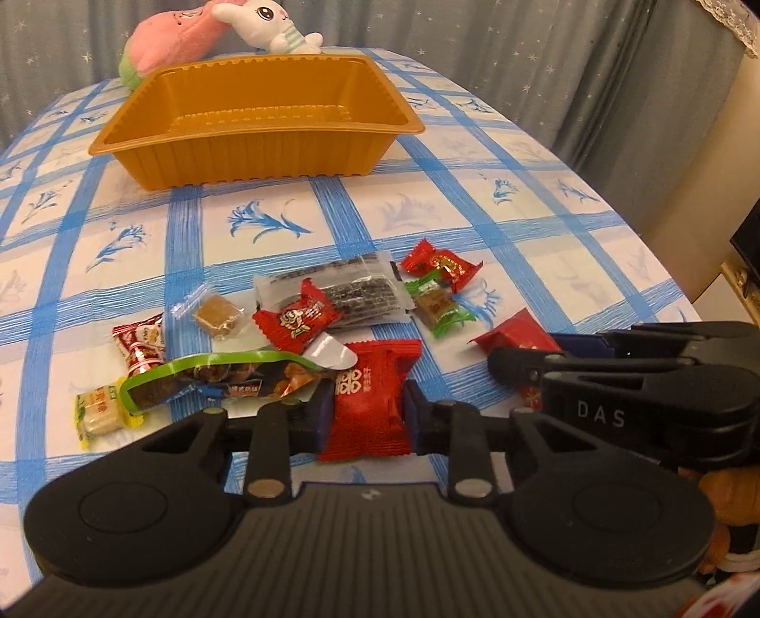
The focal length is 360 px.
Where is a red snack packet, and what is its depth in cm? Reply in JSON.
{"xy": [368, 426], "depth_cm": 14.6}
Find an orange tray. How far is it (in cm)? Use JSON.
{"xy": [249, 117], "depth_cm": 35.8}
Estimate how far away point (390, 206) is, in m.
0.286
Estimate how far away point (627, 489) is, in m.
0.049
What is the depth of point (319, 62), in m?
0.352
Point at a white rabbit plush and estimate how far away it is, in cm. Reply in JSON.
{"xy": [262, 24], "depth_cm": 39.2}
